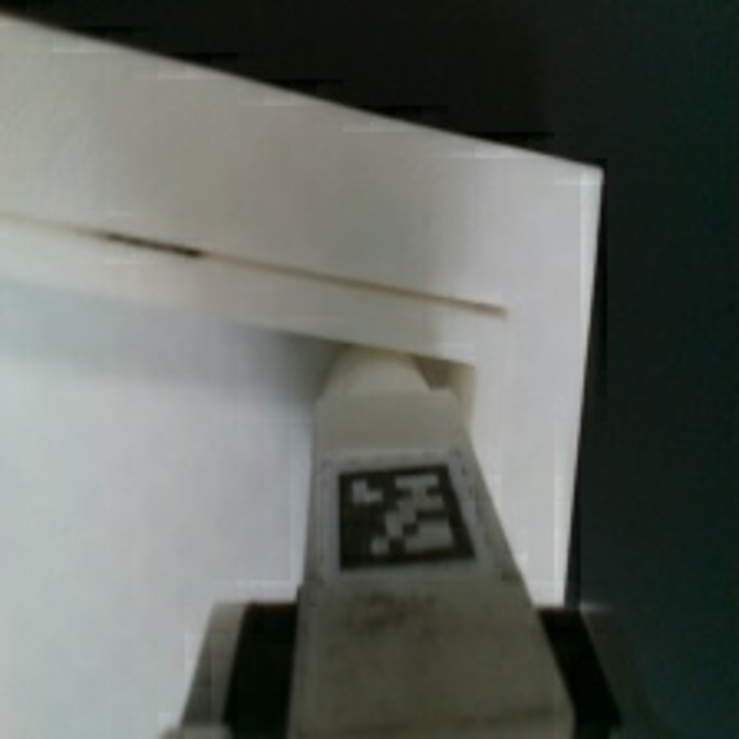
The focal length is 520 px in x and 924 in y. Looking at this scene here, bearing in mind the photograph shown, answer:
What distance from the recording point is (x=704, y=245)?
6.15 inches

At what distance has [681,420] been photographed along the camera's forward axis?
0.162 meters

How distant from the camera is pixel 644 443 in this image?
0.529 feet

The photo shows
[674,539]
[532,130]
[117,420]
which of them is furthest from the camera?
[674,539]

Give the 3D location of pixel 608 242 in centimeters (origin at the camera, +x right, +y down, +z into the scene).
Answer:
(6.8, -2.0, 15.2)

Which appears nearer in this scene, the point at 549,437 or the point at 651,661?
the point at 549,437

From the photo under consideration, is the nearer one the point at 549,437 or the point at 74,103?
the point at 74,103

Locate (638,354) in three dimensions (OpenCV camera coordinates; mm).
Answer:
(79, -2, 157)

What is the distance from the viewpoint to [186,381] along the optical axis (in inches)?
4.81

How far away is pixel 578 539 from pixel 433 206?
85 millimetres

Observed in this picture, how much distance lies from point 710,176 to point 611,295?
0.116 feet

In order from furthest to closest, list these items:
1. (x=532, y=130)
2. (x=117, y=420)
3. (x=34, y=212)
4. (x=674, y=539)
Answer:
1. (x=674, y=539)
2. (x=532, y=130)
3. (x=117, y=420)
4. (x=34, y=212)

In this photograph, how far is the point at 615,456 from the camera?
160 mm

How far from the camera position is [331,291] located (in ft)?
0.383

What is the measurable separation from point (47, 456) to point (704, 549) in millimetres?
192

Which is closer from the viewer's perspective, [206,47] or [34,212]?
[34,212]

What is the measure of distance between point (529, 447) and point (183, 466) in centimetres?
8.3

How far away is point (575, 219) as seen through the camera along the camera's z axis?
0.397 feet

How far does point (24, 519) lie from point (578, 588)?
154 millimetres

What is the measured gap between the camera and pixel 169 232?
0.365ft

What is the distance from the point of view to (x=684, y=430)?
0.534ft

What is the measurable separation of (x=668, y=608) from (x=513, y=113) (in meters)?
0.105

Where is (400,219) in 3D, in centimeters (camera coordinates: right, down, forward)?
(0.6, -1.8, 11.6)
